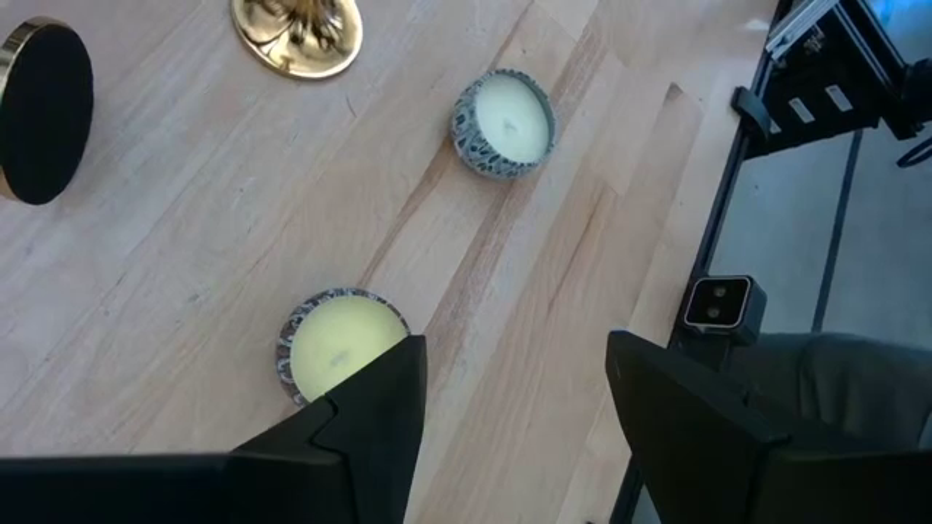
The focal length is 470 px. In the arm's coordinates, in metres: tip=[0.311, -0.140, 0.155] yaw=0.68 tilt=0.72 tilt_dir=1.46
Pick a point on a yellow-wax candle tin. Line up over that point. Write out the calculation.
Yellow-wax candle tin: pixel (340, 345)
Going straight down, the gripper lands at: (343, 341)
Gap right in the image: about -0.001 m
Gap up in the image: about -0.003 m
Image right, in the arm's axes = (cos(yaw), sin(yaw)) = (cos(0.68), sin(0.68)) = (0.778, 0.629)
Image up, in the arm's axes = (-sin(yaw), cos(yaw)) = (-0.629, 0.778)
Move = gap right * image right + gap up * image up = -0.001 * (0.778, 0.629) + (-0.003) * (-0.629, 0.778) = (0.001, -0.003) m
Target = tip + move = (0.311, -0.140) + (0.001, -0.003) = (0.312, -0.143) m
Distance to move = sqrt(0.001^2 + (-0.003)^2) = 0.003 m
Already lined up (within 0.02 m)? 0.003 < 0.02, so yes
